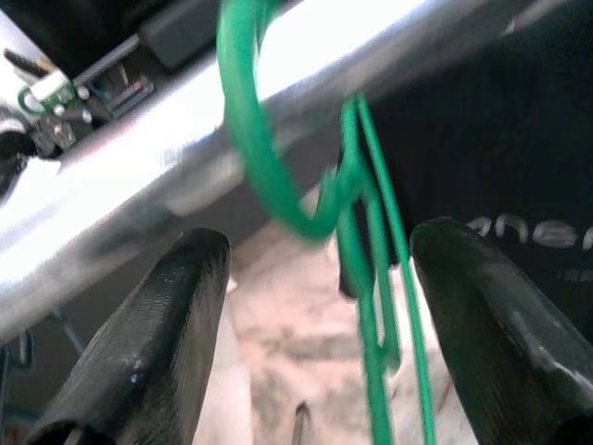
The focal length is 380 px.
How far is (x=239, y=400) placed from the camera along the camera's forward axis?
91.6cm

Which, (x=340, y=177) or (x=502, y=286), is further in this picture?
(x=340, y=177)

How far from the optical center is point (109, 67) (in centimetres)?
80.5

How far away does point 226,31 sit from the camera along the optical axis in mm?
69

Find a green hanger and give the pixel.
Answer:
(357,232)

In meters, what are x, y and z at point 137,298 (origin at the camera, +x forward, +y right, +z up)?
(0.067, -0.029, -0.013)

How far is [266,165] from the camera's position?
70mm

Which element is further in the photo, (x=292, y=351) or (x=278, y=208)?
(x=292, y=351)

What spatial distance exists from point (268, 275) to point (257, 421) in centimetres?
37.5

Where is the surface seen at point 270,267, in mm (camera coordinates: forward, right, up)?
(1104, -90, -131)

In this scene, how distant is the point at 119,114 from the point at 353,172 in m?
0.733

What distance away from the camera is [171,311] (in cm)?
6.3

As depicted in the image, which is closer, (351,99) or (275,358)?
(351,99)

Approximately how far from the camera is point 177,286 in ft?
0.226

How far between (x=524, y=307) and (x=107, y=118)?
81.2 cm

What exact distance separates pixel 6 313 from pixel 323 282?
3.067 ft

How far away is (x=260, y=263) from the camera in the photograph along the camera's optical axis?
112.3cm

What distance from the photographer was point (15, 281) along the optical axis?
92 mm
